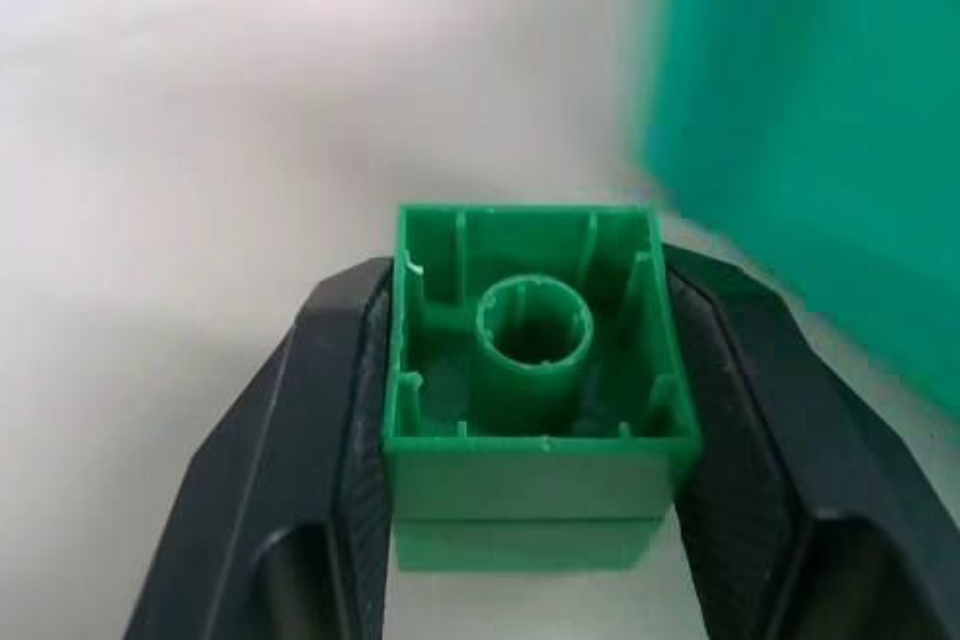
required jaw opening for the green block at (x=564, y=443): 1.1 in
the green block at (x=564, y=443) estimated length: 1.7 in
